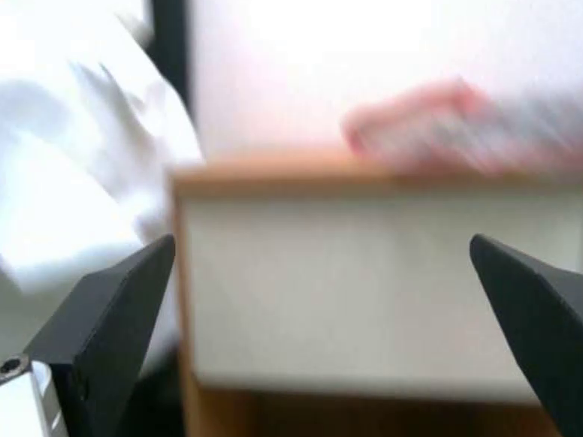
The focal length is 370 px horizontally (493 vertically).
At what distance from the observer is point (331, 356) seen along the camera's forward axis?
1.140 ft

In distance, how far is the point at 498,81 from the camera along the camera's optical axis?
0.600 meters

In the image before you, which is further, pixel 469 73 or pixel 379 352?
pixel 469 73

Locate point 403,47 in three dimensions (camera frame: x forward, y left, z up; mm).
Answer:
(614, -185, 211)

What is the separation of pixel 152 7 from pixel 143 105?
8.28 inches

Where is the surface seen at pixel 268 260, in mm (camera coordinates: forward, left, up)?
(342, 21, -30)

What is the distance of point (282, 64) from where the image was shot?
643mm

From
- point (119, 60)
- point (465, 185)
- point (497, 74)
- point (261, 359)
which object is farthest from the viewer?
point (497, 74)

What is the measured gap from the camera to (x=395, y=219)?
321mm

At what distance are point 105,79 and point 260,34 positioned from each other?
309mm

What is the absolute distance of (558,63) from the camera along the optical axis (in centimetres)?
58.4

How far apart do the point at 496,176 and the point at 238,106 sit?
0.462 metres

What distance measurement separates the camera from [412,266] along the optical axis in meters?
0.326

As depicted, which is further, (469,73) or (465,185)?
(469,73)

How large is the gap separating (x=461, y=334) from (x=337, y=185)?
15.3cm

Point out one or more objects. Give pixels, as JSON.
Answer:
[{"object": "hex-socket screw", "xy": [10, 366]}]

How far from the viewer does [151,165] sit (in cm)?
47.1

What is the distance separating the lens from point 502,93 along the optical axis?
60.3cm
